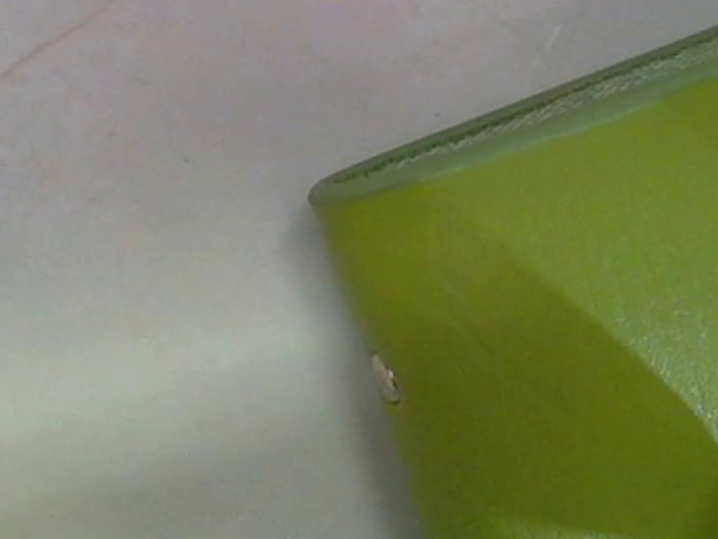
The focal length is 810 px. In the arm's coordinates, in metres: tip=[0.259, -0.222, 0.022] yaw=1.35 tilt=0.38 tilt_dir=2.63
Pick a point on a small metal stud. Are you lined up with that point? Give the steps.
Small metal stud: pixel (387, 385)
Going straight down, the gripper lands at: (319, 472)
Offset right in the picture ≈ 0.006 m
Offset up in the picture ≈ 0.015 m
Picture right, in the arm's axes = (cos(yaw), sin(yaw)) = (cos(1.35), sin(1.35)) = (0.219, 0.976)
Picture up, in the arm's axes = (-sin(yaw), cos(yaw)) = (-0.976, 0.219)
Move = offset right * picture right + offset up * picture up = 0.006 * (0.219, 0.976) + 0.015 * (-0.976, 0.219) = (-0.013, 0.009) m
Target = tip + move = (0.259, -0.222) + (-0.013, 0.009) = (0.246, -0.213) m
Length of the move = sqrt((-0.013)^2 + 0.009^2) = 0.016 m
Lined up (within 0.02 m)? 0.016 < 0.02, so yes
